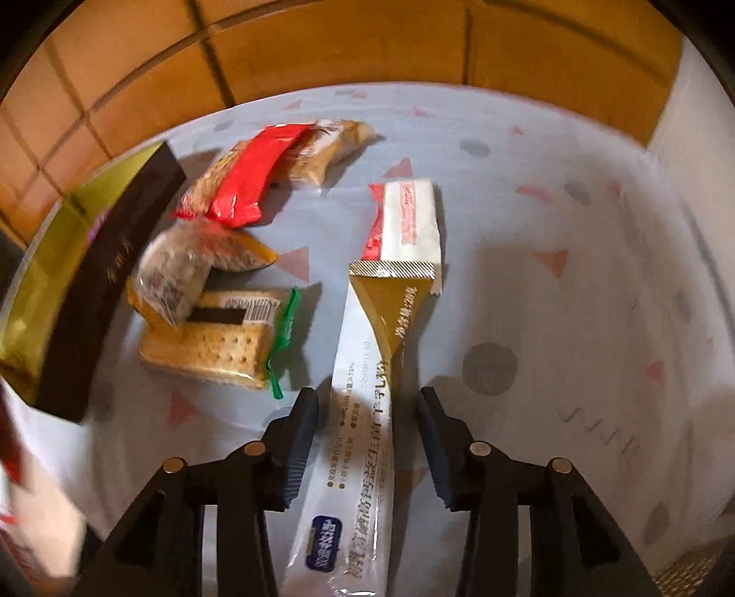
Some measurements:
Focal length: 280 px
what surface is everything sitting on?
a pale table with a shape pattern
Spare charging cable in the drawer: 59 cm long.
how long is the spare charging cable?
The spare charging cable is 59 cm long.
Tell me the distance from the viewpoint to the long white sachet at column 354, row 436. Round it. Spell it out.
Eleven centimetres.
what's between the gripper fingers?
A long white and gold sachet is between the fingers.
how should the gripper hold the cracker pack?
gently, so the crackers don't break
